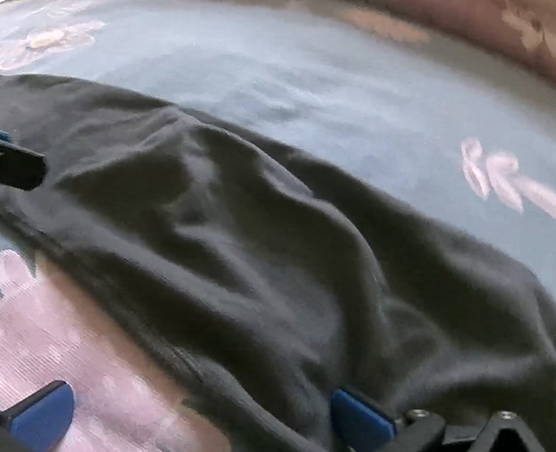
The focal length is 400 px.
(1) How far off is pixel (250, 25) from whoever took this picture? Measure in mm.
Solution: about 465 mm
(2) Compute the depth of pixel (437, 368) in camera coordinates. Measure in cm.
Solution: about 15.1 cm
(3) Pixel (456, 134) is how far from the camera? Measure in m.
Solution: about 0.307 m
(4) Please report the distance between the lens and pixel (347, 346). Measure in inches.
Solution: about 6.2 in
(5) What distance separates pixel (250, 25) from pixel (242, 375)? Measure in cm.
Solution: about 44.9 cm
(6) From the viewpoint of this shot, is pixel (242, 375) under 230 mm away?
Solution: yes
